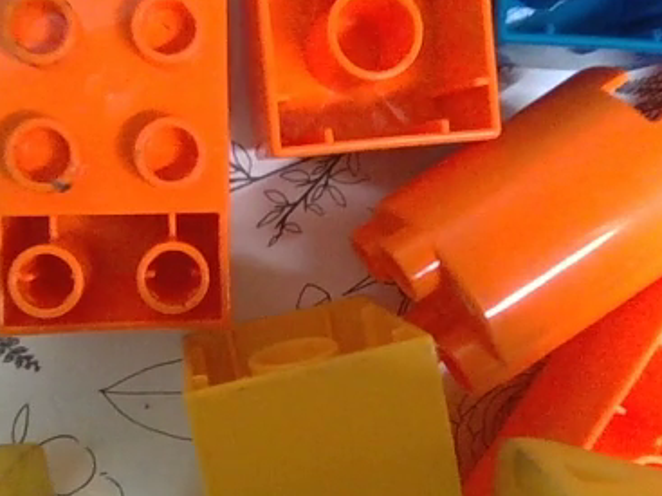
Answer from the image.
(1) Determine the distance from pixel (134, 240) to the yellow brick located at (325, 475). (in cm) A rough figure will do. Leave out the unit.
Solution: 4
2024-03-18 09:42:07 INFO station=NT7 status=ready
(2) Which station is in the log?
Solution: NT7
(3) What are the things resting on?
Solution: They are on a white surface with black line drawings of leaves and plants.
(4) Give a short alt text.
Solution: Colourful toy bricks seen close up
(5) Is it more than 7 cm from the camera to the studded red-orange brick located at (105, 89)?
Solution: Yes
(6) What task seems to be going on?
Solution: The gripper seems to be picking up or sorting toy building bricks.
